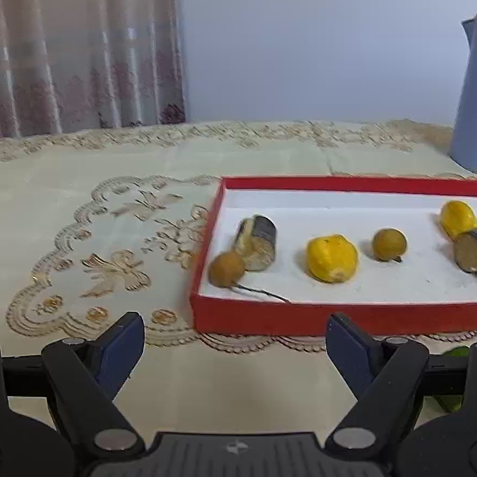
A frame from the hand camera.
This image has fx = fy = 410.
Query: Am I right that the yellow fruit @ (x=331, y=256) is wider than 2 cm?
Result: yes
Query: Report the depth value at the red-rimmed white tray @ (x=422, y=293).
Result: 29.9 cm
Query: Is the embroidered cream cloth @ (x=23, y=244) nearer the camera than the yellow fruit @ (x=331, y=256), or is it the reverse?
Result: the yellow fruit
